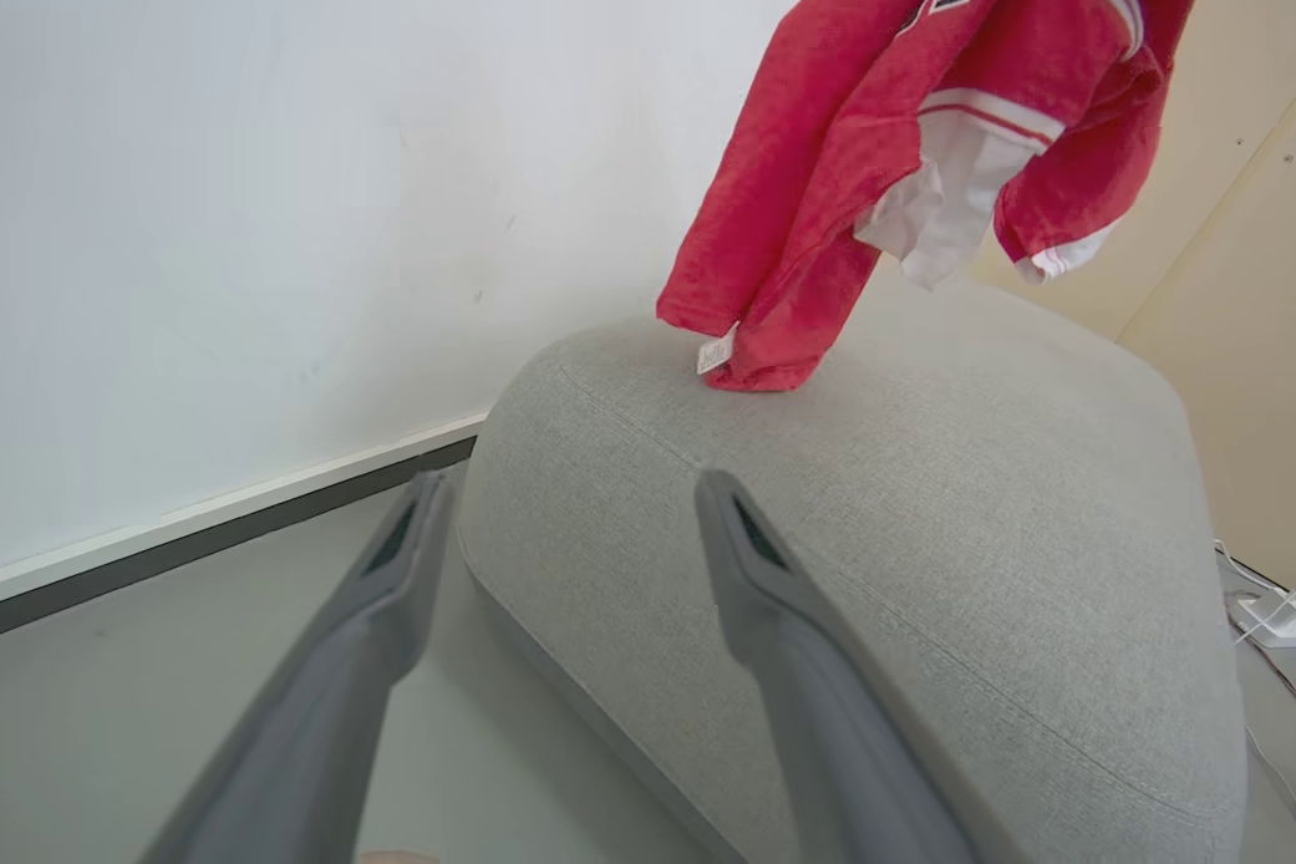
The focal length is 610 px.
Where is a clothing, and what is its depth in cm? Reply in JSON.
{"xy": [858, 156], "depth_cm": 31.8}
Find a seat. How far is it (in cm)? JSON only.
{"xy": [944, 528], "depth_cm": 38.4}
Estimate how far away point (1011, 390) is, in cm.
52.8
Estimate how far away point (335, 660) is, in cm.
7.5
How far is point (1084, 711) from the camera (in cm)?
31.4
